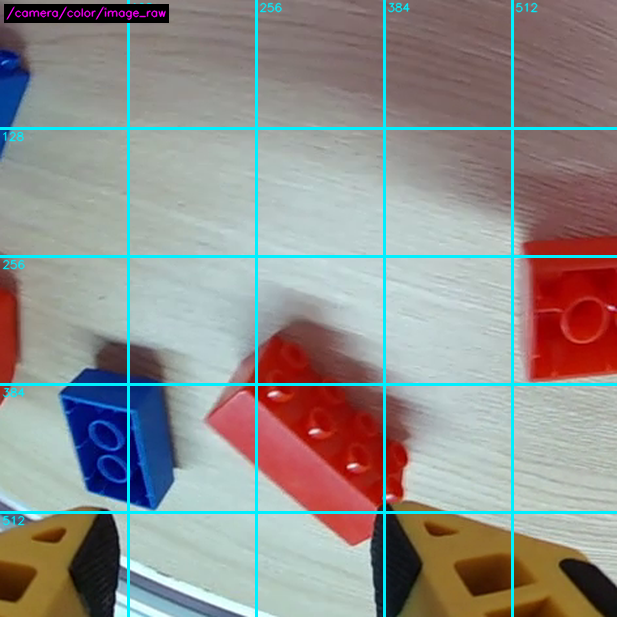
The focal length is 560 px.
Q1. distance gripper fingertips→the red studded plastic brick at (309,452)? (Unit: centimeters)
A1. Approx. 5.7 cm

